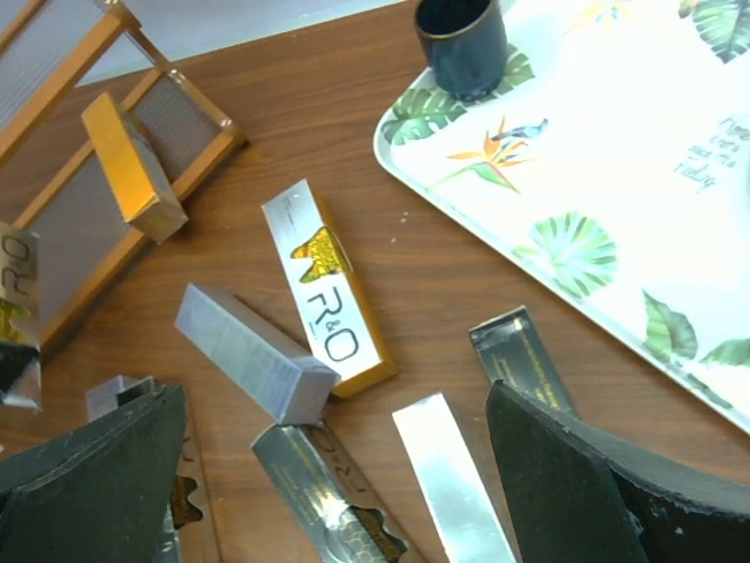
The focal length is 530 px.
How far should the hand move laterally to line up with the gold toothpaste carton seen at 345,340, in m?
0.006 right

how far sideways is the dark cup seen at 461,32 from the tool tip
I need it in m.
0.092 right

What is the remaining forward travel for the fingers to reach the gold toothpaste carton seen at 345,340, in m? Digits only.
0.170

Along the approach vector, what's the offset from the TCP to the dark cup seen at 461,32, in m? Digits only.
0.339

